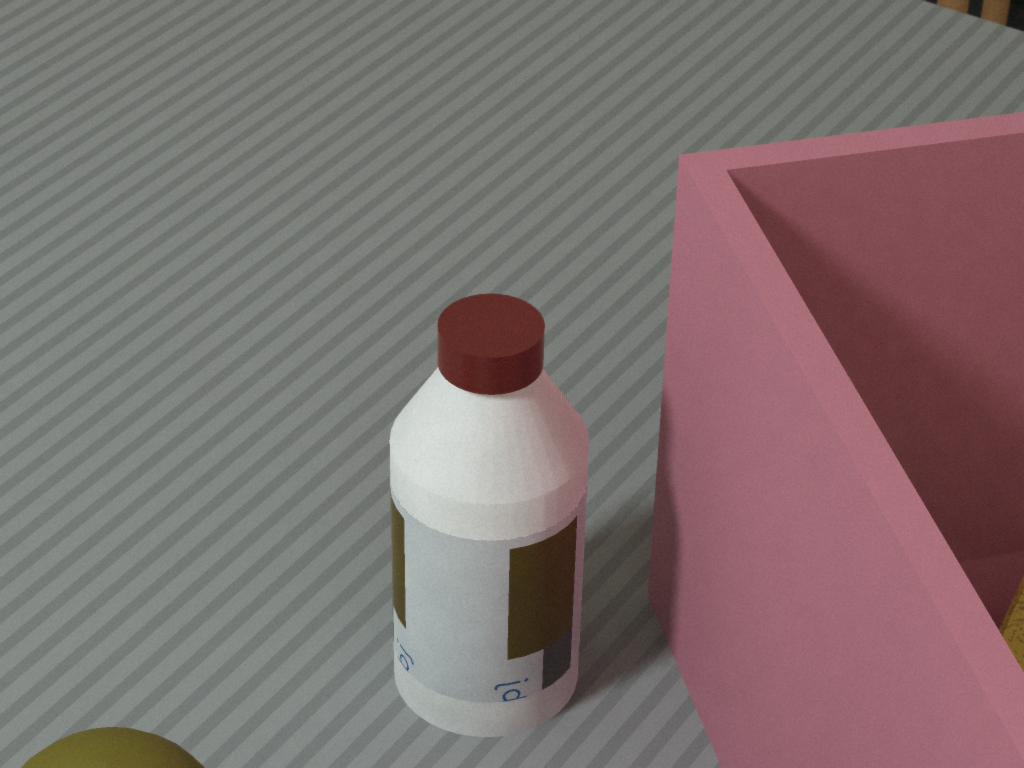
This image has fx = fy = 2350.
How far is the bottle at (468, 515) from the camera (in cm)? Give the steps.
Physical span: about 5.6 cm
Edge pixels: (391, 515), (585, 515)
Apparent span = 585 - 391 = 194 px
Depth = focal length * physical span / apparent span = 2350 * 5.6 / 194 = 67.8 cm
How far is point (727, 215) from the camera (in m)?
0.64
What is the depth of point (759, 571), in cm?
64.2
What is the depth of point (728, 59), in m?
1.04
